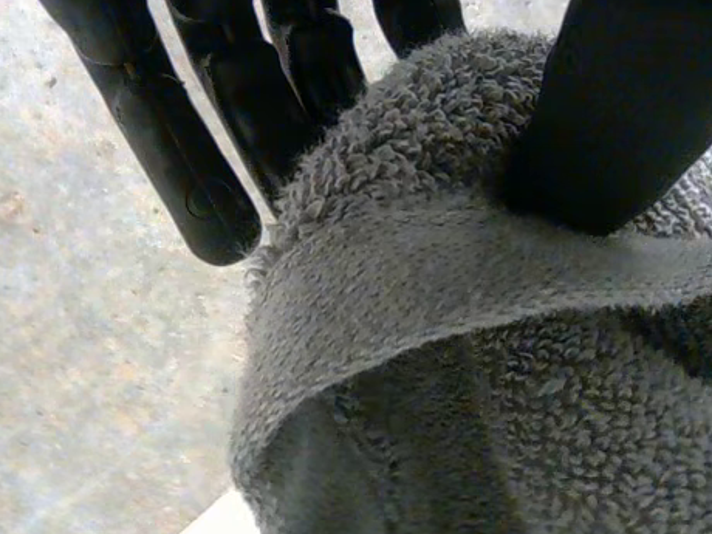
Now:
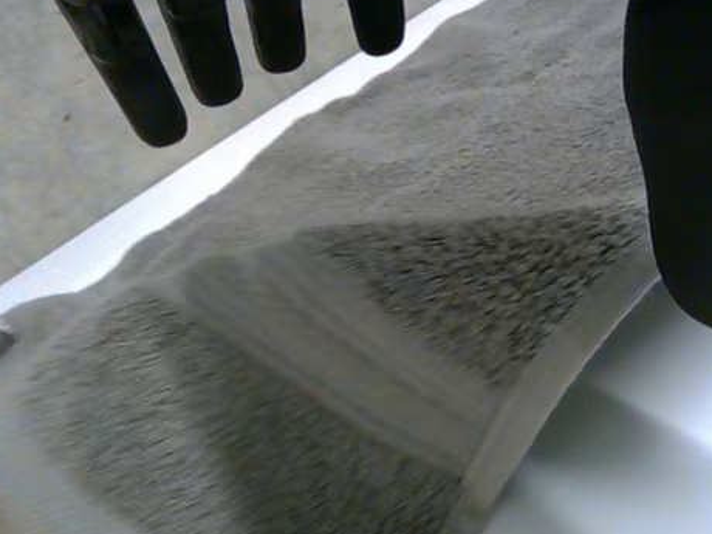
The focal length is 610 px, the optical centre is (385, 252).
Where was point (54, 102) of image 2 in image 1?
[215, 380]
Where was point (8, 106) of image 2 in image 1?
[182, 390]
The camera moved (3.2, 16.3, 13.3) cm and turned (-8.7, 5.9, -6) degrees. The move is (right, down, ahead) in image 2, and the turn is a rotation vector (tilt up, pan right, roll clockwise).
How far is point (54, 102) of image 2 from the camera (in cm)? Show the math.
In image 1: (215, 380)
Lens distortion: small
With the camera's turn undone = (215, 380) rotated by (8.7, -5.9, 6) degrees = (141, 267)
Shift in y = 267 - 102 = 165 px
Pixels from centre = 267 - 252 = 15 px
Depth = (focal length · move down - pixels from centre · move ahead) / shift = (610 · 16.3 - 15 · 13.3) / 165 = (9943 - 199.5) / 165 = 9743.5 / 165 = 59.1 cm
